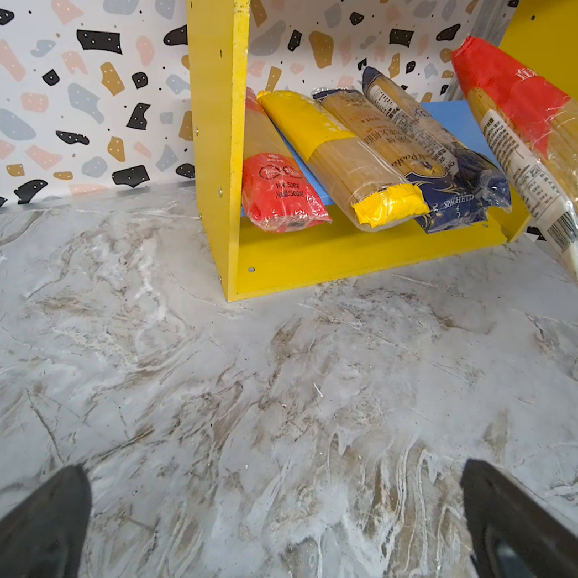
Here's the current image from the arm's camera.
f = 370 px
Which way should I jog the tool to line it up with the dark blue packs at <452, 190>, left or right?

right

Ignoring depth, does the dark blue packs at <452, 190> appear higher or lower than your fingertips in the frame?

higher

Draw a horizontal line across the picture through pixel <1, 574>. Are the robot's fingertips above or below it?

above

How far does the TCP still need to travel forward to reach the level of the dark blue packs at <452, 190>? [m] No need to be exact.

0.33

